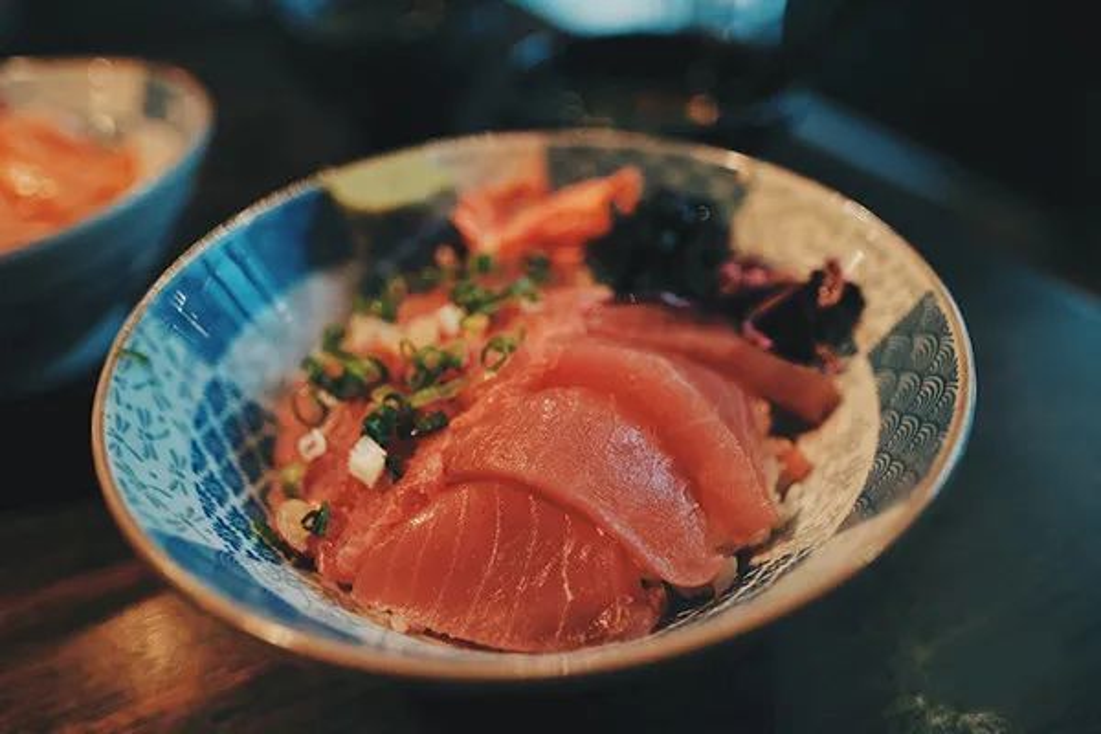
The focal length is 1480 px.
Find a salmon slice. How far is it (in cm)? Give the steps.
Position in the image: (507, 575)
Edge pixels: (367, 553), (661, 597)
Size in pixels = sqrt((661 - 367)^2 + (597 - 553)^2) = 297 px
True size ≈ 5.3 cm
Depth = focal length * true size / size in pixels = 1480 * 5.3 / 297 = 26.4 cm
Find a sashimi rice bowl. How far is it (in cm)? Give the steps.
Position in the image: (534, 402)
Edge pixels: (94, 439), (967, 366)
Size in pixels = sqrt((967 - 94)^2 + (439 - 366)^2) = 876 px
True size ≈ 17.5 cm
Depth = focal length * true size / size in pixels = 1480 * 17.5 / 876 = 29.6 cm
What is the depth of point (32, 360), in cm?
34.0
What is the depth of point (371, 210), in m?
0.353
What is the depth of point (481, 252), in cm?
35.4
